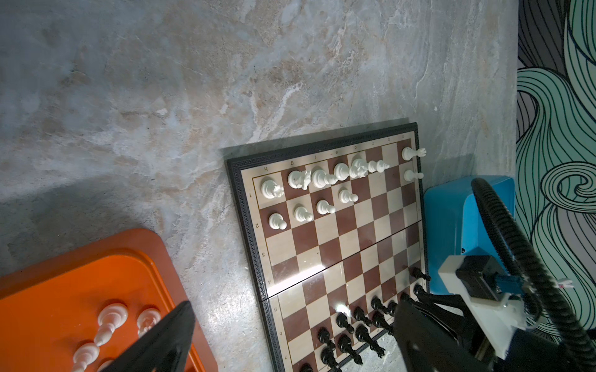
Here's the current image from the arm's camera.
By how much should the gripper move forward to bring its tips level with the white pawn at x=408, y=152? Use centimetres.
23.2 centimetres

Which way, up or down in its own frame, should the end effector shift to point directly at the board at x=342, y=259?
Down

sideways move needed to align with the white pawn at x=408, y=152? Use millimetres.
170 millimetres right

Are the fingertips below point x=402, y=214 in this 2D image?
Yes

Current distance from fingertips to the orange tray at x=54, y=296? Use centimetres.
20.0 centimetres

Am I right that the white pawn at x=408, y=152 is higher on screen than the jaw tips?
Yes

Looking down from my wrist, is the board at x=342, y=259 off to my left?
No

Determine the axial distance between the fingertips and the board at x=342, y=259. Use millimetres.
146 millimetres

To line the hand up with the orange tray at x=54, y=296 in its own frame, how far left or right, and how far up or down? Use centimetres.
18.6 centimetres left, 5.4 centimetres down

